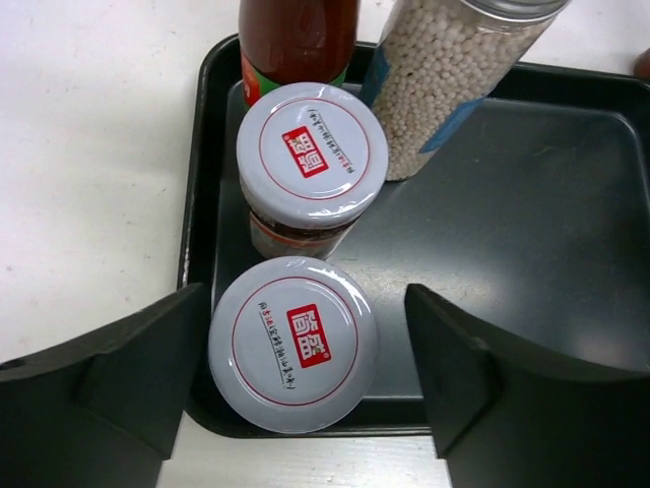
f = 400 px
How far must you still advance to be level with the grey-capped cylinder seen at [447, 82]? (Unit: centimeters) Around 7.7 centimeters
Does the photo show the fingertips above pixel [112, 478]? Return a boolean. True
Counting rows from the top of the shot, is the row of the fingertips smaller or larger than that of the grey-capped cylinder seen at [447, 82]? Larger
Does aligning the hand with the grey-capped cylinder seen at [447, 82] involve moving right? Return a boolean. True
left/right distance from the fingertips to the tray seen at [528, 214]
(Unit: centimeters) Right: 15.1 centimeters
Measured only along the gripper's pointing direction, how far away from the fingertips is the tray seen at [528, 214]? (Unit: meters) Around 0.110 meters
